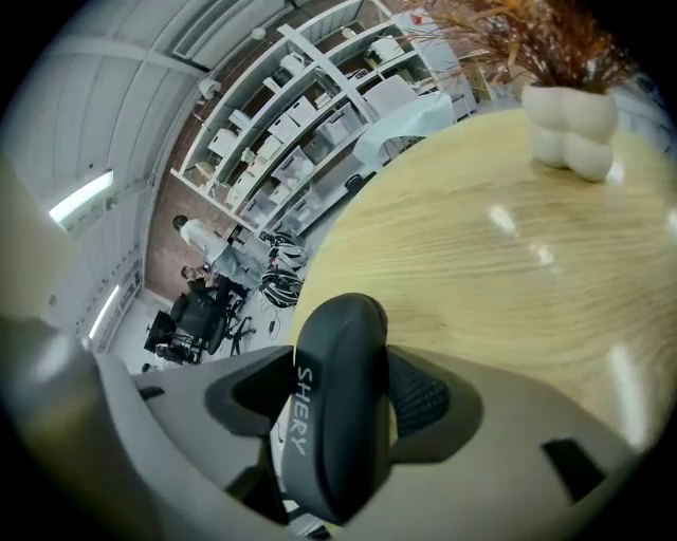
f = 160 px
(1) How much distance separates the camera from the spot at pixel (226,332), in feet?
Solution: Maybe 5.6 feet.
(2) How much distance separates the camera from the spot at pixel (345,128), in feet?
Solution: Maybe 4.3 feet.
(3) How much distance separates the camera from the spot at pixel (464,243), in feet?
Solution: Maybe 0.4 feet.
